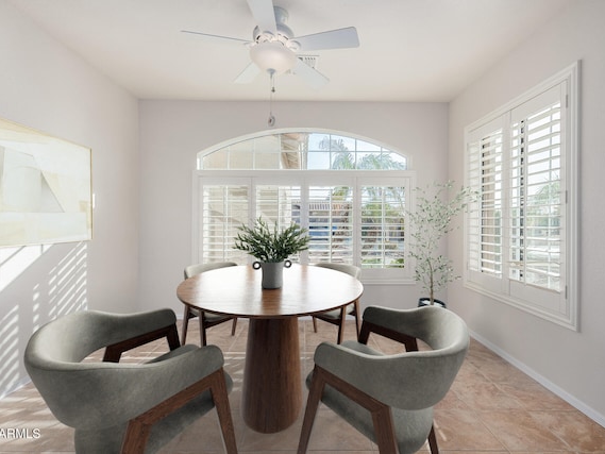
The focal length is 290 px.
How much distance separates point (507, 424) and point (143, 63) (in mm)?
3898

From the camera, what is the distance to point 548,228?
6.74 feet

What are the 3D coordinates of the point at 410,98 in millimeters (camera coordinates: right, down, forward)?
(1257, -1489, 3375)

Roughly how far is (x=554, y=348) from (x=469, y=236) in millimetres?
1255

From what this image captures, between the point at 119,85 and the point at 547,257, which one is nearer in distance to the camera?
the point at 547,257

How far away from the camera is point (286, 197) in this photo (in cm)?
352

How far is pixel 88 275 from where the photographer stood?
9.03 ft

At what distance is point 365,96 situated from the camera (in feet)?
10.9

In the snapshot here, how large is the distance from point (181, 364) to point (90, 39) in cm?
267

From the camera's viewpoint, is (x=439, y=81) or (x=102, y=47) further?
(x=439, y=81)

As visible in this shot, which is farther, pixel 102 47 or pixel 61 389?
pixel 102 47

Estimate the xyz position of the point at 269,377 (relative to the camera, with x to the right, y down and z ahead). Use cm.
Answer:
(-17, 81, 156)

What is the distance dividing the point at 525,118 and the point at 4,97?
3.73 m

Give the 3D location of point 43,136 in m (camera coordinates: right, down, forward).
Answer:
(-1.94, -0.68, 2.21)

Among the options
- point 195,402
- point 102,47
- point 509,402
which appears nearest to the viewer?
point 195,402

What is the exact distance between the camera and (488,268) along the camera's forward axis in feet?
9.07

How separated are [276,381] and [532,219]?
217 cm

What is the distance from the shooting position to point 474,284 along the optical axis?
2.93m

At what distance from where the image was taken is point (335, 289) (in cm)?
166

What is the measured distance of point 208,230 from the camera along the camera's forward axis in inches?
139

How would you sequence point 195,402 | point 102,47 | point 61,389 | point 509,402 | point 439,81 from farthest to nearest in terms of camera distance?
point 439,81 → point 102,47 → point 509,402 → point 195,402 → point 61,389

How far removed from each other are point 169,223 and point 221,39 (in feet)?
7.61

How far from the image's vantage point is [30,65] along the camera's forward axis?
2136 millimetres
